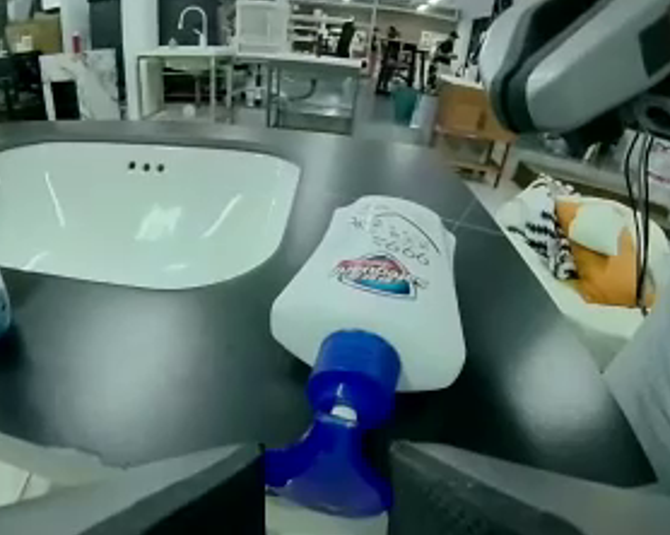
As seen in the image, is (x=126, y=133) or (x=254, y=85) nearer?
(x=126, y=133)

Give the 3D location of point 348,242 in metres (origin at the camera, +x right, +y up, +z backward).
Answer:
(0.006, 0.012, -0.171)

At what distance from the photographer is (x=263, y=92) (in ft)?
9.645

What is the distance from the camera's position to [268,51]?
2.825 m

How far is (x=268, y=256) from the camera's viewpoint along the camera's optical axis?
0.227 meters

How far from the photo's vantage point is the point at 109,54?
2.559 meters

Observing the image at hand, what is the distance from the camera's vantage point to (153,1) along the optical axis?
2.521 meters

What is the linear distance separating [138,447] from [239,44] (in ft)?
11.358

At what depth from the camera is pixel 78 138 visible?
0.441m

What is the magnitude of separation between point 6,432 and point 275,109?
3252mm

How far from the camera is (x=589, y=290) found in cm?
118.9

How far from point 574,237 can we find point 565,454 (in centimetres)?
139.8

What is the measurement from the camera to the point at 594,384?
0.541ft

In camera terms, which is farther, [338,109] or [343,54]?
[343,54]

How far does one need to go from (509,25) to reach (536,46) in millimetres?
23

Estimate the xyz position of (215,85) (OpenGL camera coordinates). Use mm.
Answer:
(-993, 1535, -2785)

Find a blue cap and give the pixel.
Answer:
(341, 425)

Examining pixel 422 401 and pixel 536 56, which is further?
pixel 422 401
